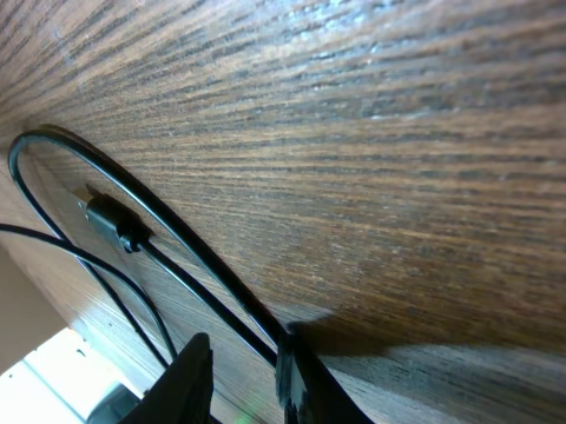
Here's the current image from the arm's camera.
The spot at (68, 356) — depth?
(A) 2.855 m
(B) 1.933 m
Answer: B
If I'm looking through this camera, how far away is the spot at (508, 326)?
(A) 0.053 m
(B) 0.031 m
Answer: A
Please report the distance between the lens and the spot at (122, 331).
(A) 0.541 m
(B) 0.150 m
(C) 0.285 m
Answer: C
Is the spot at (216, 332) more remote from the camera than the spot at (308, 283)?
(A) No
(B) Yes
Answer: B
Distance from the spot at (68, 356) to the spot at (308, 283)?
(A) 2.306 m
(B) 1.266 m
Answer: A
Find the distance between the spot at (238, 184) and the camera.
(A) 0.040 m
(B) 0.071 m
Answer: B
